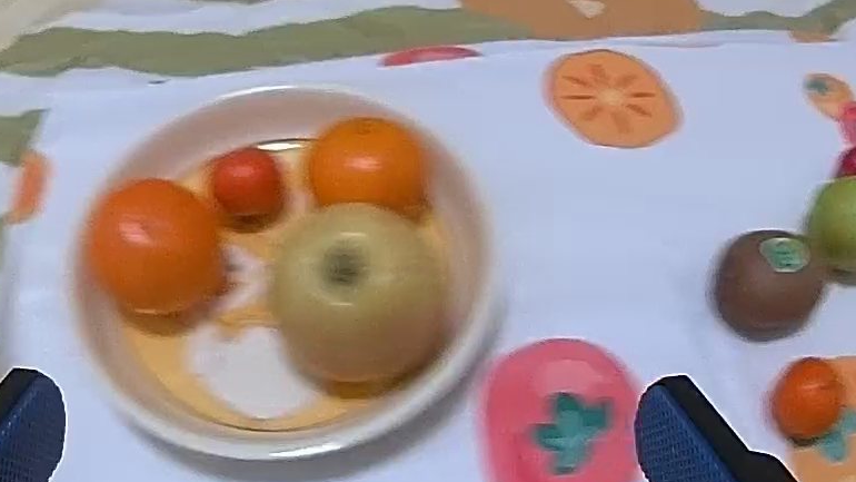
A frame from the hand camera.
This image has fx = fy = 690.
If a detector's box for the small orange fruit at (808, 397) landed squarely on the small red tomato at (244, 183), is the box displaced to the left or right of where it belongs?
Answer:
left
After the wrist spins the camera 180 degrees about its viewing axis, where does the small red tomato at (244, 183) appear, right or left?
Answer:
right
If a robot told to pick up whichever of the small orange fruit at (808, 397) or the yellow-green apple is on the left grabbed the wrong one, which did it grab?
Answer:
the small orange fruit
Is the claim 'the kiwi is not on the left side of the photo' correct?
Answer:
yes
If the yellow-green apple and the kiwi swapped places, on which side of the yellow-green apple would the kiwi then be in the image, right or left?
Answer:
left
